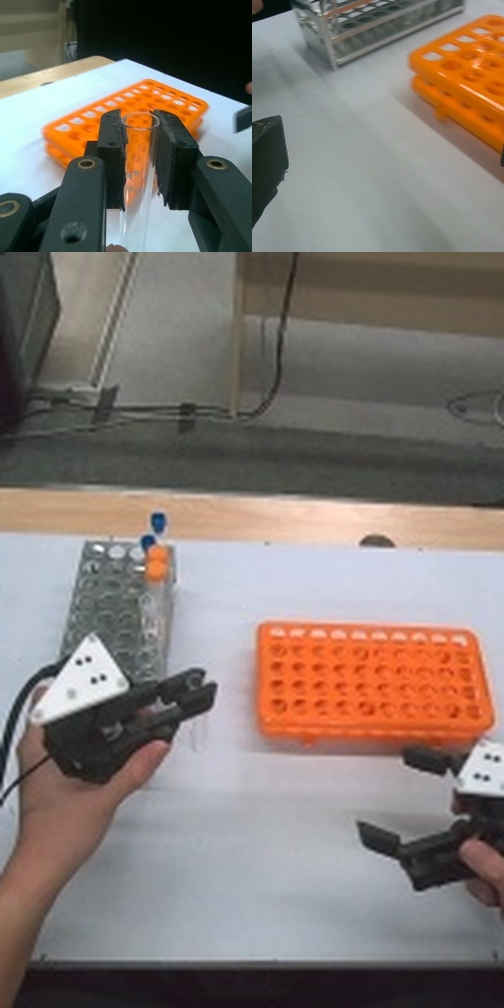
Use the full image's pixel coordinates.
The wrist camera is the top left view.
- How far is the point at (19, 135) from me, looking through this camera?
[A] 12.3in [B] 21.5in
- A
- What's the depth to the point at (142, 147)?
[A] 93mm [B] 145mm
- A
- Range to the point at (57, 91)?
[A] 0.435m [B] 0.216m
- A
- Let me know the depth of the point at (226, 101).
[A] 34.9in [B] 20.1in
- B
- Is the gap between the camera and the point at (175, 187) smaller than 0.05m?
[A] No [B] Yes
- A
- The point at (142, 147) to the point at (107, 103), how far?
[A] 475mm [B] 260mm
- B
